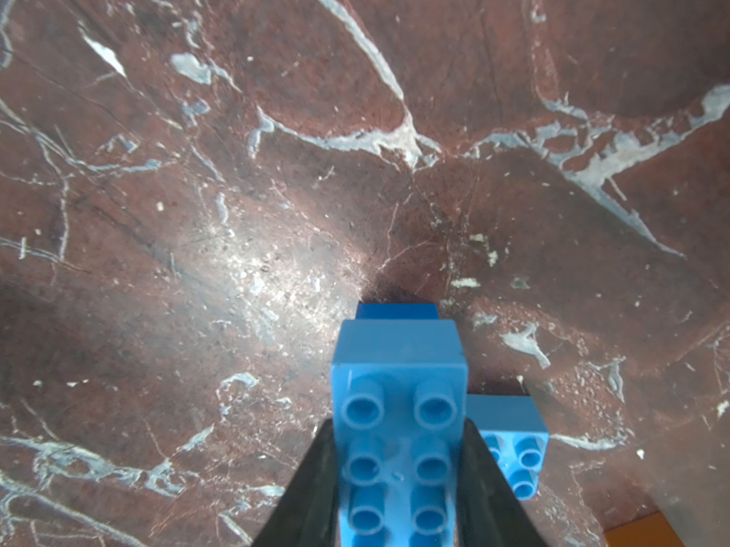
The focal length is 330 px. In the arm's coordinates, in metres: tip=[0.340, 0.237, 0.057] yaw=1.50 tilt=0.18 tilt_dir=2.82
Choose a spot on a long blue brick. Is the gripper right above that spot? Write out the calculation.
Long blue brick: pixel (399, 406)
Going straight down, the gripper lands at: (397, 435)
Gap right in the image: about 0.000 m
Gap up in the image: about 0.020 m
Image right, in the arm's axes = (cos(yaw), sin(yaw)) = (cos(1.50), sin(1.50)) = (0.071, 0.997)
Image up, in the arm's axes = (-sin(yaw), cos(yaw)) = (-0.997, 0.071)
Move = gap right * image right + gap up * image up = 0.000 * (0.071, 0.997) + 0.020 * (-0.997, 0.071) = (-0.020, 0.001) m
Goal = tip + move = (0.340, 0.237) + (-0.020, 0.001) = (0.320, 0.238) m
Distance to move = sqrt((-0.020)^2 + 0.001^2) = 0.02002 m
Lined up (within 0.02 m)? 0.02002 >= 0.02, so no
